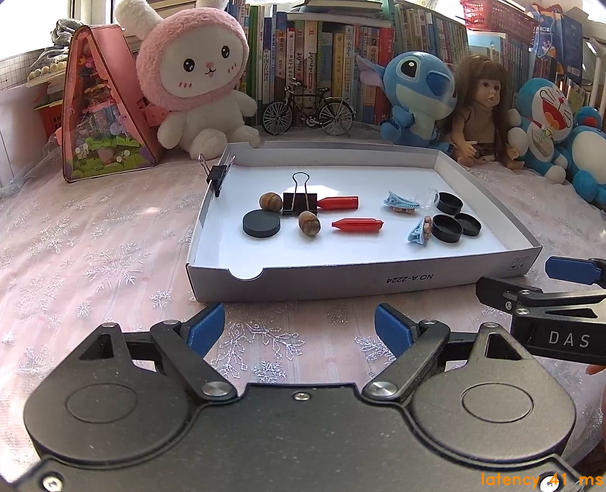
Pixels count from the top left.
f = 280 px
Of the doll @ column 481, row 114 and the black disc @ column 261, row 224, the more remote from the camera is the doll.
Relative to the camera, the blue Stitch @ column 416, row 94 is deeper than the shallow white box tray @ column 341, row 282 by twenty-two centimetres.
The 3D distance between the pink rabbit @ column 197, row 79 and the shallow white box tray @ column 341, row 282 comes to thirty-one centimetres.
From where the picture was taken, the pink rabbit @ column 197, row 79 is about thirty-one centimetres away.
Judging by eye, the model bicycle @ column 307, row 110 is fifty-one centimetres from the camera.
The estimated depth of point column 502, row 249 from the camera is twenty-four centimetres.
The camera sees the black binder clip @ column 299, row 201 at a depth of twenty-seven centimetres.
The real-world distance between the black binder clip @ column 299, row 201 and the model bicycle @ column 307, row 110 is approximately thirty-two centimetres.
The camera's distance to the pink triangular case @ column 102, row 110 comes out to thirty-one centimetres.
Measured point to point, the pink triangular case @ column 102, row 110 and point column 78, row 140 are seven centimetres apart.
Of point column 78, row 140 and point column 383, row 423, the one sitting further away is point column 78, row 140.
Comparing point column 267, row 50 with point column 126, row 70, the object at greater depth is point column 267, row 50.
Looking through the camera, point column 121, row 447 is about three centimetres away.
